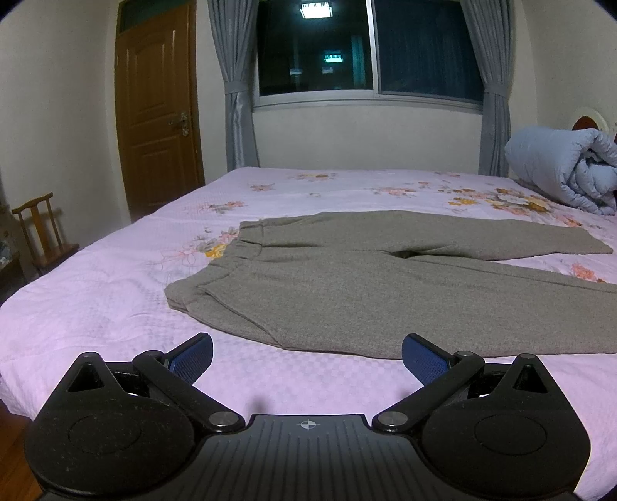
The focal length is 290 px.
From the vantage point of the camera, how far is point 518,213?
0.635m

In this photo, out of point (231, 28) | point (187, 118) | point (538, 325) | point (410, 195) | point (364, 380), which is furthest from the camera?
point (187, 118)

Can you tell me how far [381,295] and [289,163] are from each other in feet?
5.581

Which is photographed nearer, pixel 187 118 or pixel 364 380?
pixel 364 380

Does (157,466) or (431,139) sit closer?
(157,466)

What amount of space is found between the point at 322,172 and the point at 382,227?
2.782 feet

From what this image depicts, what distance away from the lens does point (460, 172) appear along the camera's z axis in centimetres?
170.2

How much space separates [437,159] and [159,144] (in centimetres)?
203.4

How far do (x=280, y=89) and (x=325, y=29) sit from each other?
22.15 inches

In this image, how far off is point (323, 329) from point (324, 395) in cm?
7.9

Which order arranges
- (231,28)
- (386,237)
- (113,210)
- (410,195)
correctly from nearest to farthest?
(386,237) < (410,195) < (231,28) < (113,210)

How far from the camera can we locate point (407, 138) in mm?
1669

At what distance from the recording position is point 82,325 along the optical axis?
28.4 cm

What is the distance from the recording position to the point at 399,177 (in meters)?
1.092

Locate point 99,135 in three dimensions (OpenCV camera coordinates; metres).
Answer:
(-1.785, -1.133, 1.735)

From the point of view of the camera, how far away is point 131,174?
1991 millimetres

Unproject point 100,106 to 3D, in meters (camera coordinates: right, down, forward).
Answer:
(-1.786, -1.382, 1.647)

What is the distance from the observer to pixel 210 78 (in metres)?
1.607

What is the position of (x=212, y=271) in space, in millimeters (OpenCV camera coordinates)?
(-140, 3, 395)

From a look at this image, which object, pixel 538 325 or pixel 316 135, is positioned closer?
pixel 538 325

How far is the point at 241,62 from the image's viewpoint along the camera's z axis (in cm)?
144.2

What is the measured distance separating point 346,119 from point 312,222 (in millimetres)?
1440

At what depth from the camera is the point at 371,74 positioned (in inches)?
61.90
